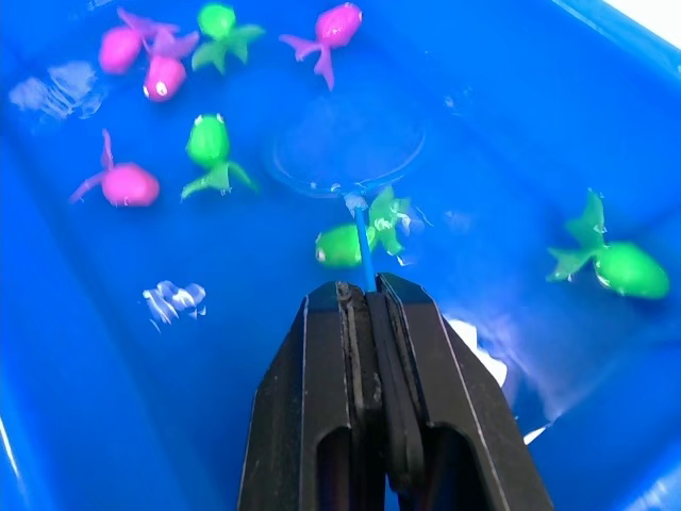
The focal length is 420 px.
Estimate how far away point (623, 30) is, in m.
0.120
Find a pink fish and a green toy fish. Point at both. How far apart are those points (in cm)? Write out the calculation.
Pink fish: at (336, 26), depth ≈ 18.7 cm
Green toy fish: at (209, 141), depth ≈ 16.9 cm
Offset in the image plane ≈ 7.7 cm
Depth offset = 18.7 - 16.9 = 1.8 cm
Straight-line distance = sqrt(offset in the image plane^2 + depth offset^2) = sqrt(7.7^2 + 1.8^2) = 7.9 cm
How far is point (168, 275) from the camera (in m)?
0.158
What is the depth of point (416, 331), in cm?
6.7
